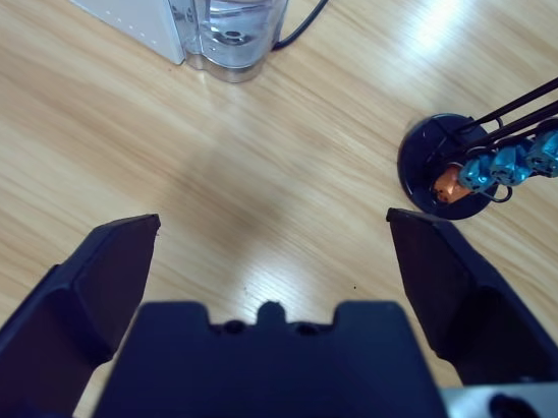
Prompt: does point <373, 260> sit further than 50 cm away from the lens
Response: no

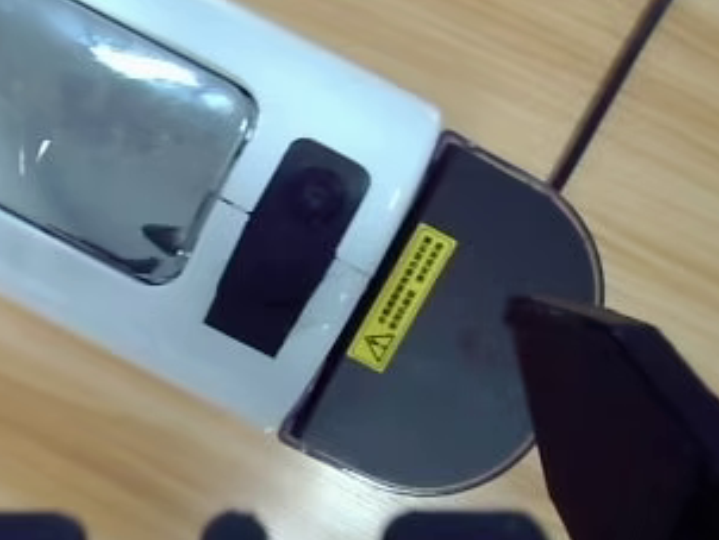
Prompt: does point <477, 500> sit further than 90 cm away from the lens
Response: no

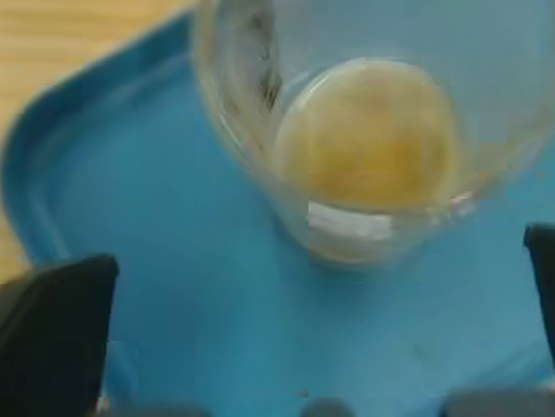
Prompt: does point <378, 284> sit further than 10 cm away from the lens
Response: yes

